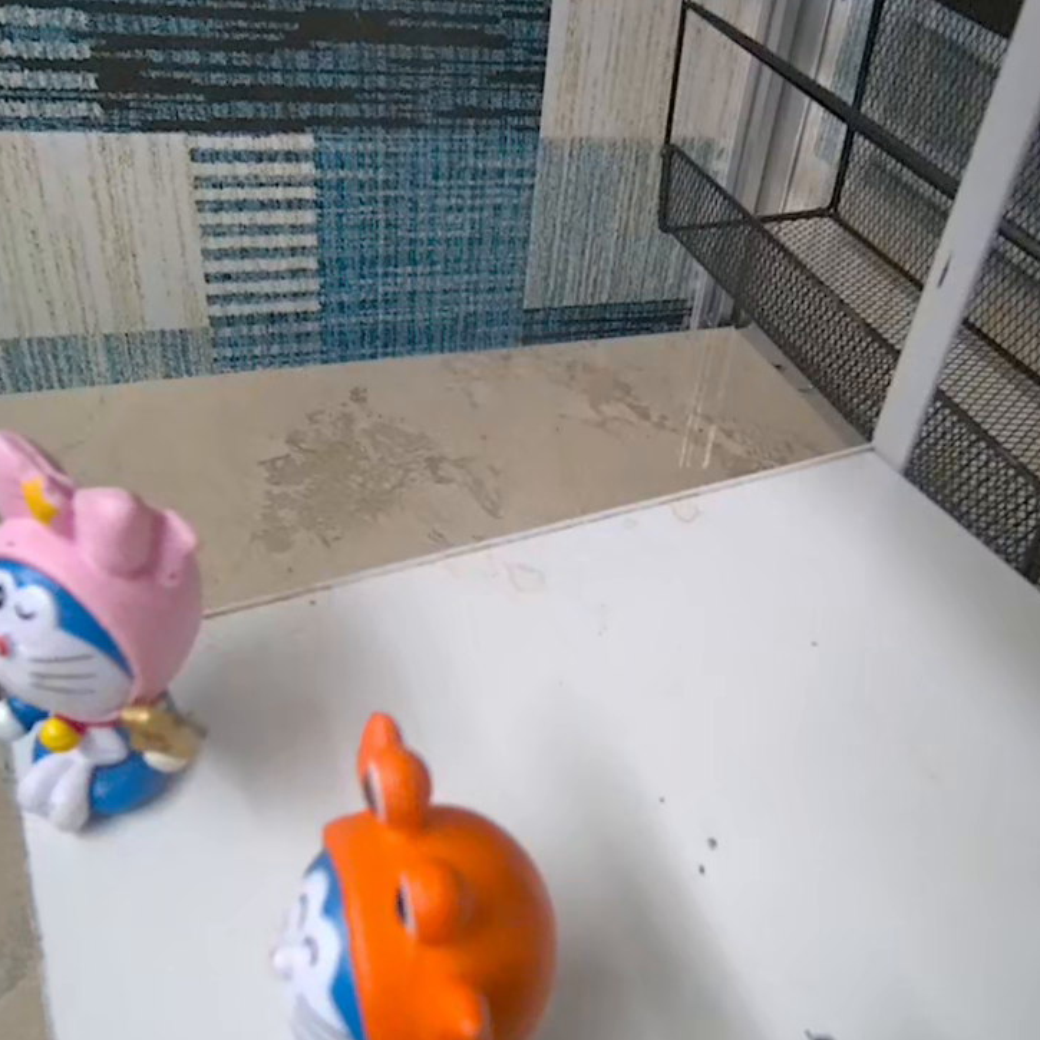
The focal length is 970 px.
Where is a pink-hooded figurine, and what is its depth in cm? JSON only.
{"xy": [85, 614], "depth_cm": 12.2}
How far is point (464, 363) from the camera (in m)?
0.595
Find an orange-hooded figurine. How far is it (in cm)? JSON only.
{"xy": [426, 973], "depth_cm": 8.8}
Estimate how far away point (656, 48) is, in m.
0.611
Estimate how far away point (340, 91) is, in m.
0.558
